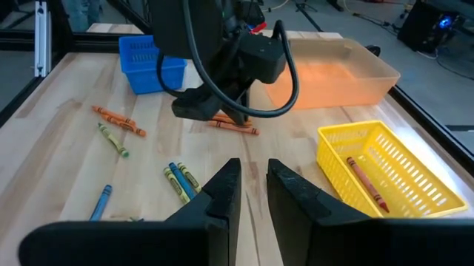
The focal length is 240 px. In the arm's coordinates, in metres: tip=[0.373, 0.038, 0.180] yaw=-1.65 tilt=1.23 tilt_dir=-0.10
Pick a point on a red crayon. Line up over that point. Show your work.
Red crayon: pixel (364, 177)
Spot straight below the gripper: below the image
Gap right in the image ≈ 0.184 m
Gap up in the image ≈ 0.150 m
Image right, in the arm's axes = (cos(yaw), sin(yaw)) = (cos(-1.65), sin(-1.65)) = (-0.079, -0.997)
Image up, in the arm's axes = (-sin(yaw), cos(yaw)) = (0.997, -0.079)
Move = gap right × image right + gap up × image up = 0.184 × (-0.079, -0.997) + 0.150 × (0.997, -0.079) = (0.135, -0.195) m
New position = tip + move = (0.373, 0.038) + (0.135, -0.195) = (0.508, -0.157) m
Length of the move = √(0.135² + (-0.195)²) = 0.237 m
Already lined up (within 0.02 m)? 0.237 ≥ 0.02, so no
